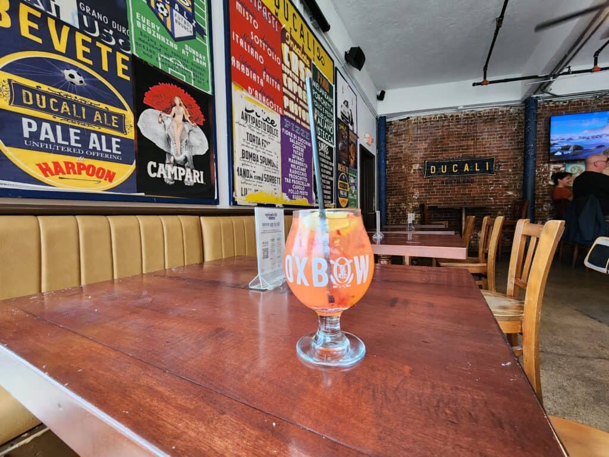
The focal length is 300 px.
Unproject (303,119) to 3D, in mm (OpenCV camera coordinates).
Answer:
(-10, -1177, 3275)

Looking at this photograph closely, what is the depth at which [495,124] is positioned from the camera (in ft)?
21.0

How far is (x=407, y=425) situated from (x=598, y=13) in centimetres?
558

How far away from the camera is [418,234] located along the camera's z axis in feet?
8.75

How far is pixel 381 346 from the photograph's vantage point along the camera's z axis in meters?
0.43

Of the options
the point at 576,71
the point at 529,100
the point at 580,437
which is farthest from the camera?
the point at 529,100

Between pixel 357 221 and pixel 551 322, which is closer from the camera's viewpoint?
pixel 357 221

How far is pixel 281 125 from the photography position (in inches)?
112

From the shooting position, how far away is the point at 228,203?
2.24 metres

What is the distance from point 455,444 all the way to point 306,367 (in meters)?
0.18

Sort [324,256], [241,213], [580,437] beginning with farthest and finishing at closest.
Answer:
[241,213] → [580,437] → [324,256]

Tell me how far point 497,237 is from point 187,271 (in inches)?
82.3

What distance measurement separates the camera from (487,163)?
647cm

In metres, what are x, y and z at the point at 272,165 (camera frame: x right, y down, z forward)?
(-0.28, -0.56, 2.71)

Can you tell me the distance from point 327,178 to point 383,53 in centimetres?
285

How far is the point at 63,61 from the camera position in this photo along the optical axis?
1265 mm

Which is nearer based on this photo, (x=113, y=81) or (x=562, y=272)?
(x=113, y=81)

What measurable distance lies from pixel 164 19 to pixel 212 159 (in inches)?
31.6

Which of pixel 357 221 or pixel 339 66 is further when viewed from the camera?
pixel 339 66

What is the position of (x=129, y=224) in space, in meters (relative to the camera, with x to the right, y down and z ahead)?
(-0.86, -0.02, 1.49)

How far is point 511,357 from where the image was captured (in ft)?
1.28

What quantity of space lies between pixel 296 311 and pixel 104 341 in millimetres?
319

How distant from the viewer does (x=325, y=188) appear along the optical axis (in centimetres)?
376
